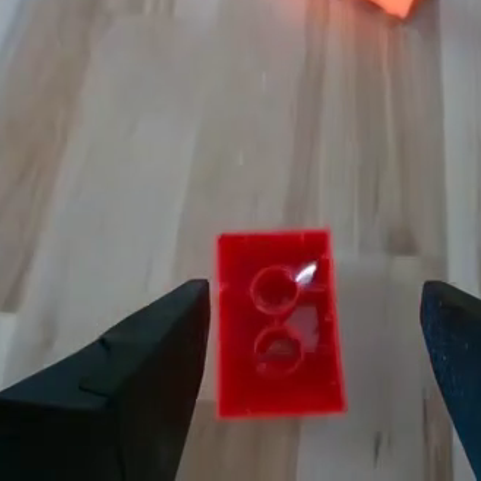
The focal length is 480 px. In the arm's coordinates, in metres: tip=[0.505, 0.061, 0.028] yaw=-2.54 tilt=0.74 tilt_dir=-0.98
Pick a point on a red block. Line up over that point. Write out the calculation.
Red block: at (279, 377)
Where the gripper would land: (319, 319)
Error right in the picture ≈ -0.010 m
Error up in the picture ≈ -0.015 m
Picture right, in the arm's axes = (cos(yaw), sin(yaw)) = (cos(-2.54), sin(-2.54)) = (-0.824, -0.566)
Picture up, in the arm's axes = (-sin(yaw), cos(yaw)) = (0.566, -0.824)
Move = error right · picture right + error up · picture up = -0.010 · (-0.824, -0.566) + (-0.015) · (0.566, -0.824) = (0.000, 0.018) m
Goal = tip + move = (0.505, 0.061) + (0.000, 0.018) = (0.505, 0.079) m
Length of the move = √(0.000² + 0.018²) = 0.018 m
Already lined up (within 0.02 m)? 0.018 < 0.02, so yes
